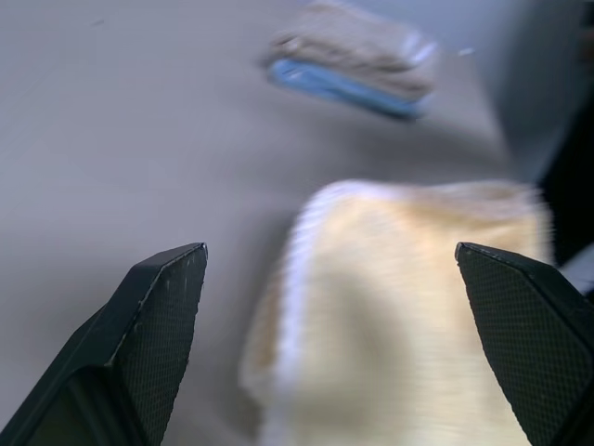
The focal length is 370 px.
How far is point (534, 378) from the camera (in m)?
0.07
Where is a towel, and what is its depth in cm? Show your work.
Position in the image: (314, 79)
Opposite edges: (271, 67), (423, 112)
Apparent size = √((423 − 271)² + (112 − 67)²) = 159 px
Real size ≈ 16.6 cm
Distance = focal length × real size / apparent size = 370 × 16.6 / 159 = 38.6 cm
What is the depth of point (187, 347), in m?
0.09
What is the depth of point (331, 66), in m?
0.36
